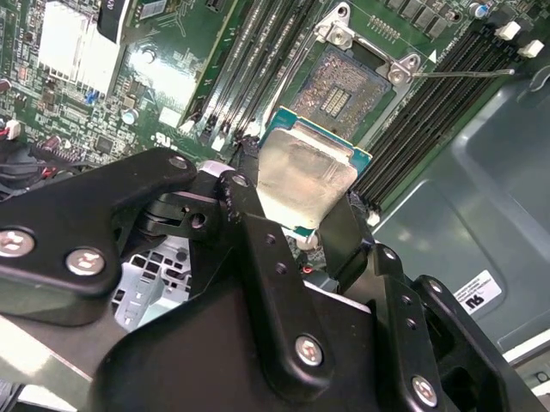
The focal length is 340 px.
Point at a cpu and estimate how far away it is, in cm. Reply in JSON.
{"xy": [305, 176], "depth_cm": 14.5}
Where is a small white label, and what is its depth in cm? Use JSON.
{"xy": [473, 293], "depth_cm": 18.4}
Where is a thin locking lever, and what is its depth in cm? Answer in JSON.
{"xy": [464, 74], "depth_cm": 21.8}
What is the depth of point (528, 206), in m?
0.178
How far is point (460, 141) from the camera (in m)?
0.244
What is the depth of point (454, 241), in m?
0.211
